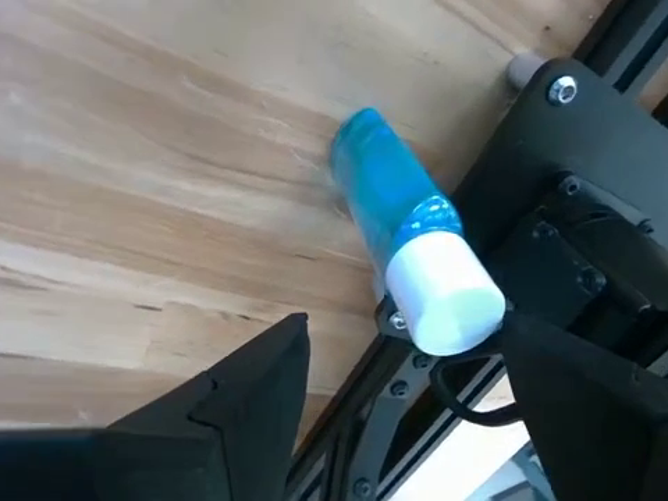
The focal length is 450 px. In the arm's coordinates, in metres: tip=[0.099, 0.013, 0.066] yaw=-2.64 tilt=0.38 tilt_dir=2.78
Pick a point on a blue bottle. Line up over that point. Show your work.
Blue bottle: at (412, 265)
Spot straight below the gripper: (412, 324)
Gap right in the image ≈ 0.001 m
Gap up in the image ≈ 0.013 m
Image right, in the arm's axes = (cos(yaw), sin(yaw)) = (cos(-2.64), sin(-2.64)) = (-0.877, -0.481)
Image up, in the arm's axes = (-sin(yaw), cos(yaw)) = (0.481, -0.877)
Move = gap right * image right + gap up * image up = 0.001 * (-0.877, -0.481) + 0.013 * (0.481, -0.877) = (0.005, -0.012) m
New position = tip + move = (0.099, 0.013) + (0.005, -0.012) = (0.104, 0.001) m
Length of the move = sqrt(0.005^2 + (-0.012)^2) = 0.013 m
Lined up already (within 0.02 m)? 0.013 < 0.02, so yes
